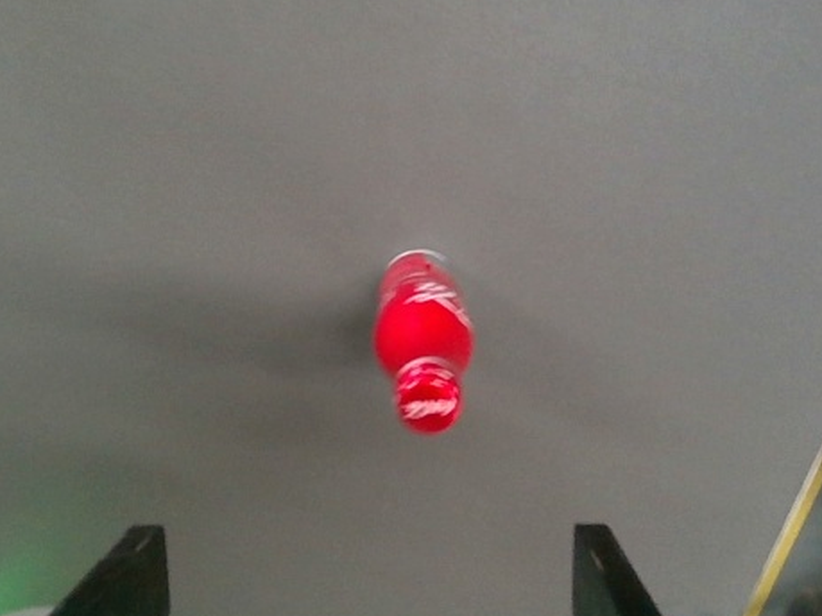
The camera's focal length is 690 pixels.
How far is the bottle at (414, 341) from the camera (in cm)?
35.2
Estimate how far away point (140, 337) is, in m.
0.46
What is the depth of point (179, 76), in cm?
40.8
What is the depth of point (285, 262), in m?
0.44
